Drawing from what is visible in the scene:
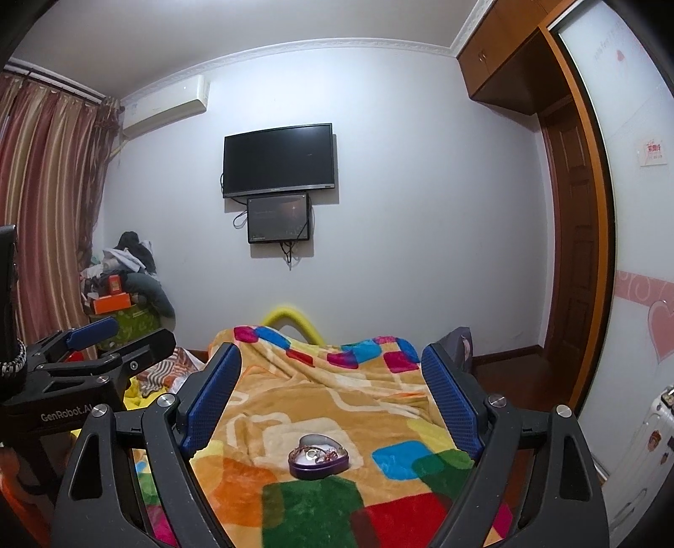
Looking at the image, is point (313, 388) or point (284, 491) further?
point (313, 388)

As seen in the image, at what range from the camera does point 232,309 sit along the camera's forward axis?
5.642 feet

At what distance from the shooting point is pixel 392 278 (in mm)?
1639

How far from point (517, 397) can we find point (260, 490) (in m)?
1.67

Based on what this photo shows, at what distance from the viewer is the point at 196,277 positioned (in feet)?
5.58

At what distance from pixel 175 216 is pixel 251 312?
3.021ft

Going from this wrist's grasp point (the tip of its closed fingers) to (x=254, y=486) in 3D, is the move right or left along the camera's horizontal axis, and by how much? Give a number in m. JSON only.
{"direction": "left", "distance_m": 0.114}

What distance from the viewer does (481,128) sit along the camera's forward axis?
144.5 cm

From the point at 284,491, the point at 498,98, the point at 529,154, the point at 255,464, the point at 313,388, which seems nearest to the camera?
the point at 284,491

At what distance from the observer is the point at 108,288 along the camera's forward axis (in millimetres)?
1255

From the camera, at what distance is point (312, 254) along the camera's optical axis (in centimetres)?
164.2

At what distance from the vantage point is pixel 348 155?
5.054 feet

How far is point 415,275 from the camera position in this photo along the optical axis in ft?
5.34

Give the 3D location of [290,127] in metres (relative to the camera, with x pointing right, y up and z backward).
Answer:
(-0.245, 0.968, -1.457)

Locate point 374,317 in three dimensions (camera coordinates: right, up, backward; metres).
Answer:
(0.301, -0.251, -1.681)

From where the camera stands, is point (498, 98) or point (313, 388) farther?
point (498, 98)

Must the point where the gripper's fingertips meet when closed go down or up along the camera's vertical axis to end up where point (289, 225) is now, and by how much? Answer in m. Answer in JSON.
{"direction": "up", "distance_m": 0.360}

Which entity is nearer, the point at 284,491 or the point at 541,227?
the point at 284,491

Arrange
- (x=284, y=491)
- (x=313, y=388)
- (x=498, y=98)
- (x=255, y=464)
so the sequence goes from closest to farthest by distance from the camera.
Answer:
1. (x=284, y=491)
2. (x=255, y=464)
3. (x=313, y=388)
4. (x=498, y=98)

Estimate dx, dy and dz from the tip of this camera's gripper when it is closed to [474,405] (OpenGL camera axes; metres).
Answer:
(0.057, -0.013, 0.047)

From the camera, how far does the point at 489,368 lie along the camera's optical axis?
163.4 cm

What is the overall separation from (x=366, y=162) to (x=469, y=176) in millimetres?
731

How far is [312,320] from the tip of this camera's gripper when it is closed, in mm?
1594

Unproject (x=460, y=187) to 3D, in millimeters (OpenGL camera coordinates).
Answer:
(894, 619, -1527)

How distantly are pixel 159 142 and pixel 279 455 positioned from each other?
7.391 ft

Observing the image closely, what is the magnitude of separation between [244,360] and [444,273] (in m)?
1.36

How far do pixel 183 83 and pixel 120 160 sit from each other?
903 millimetres
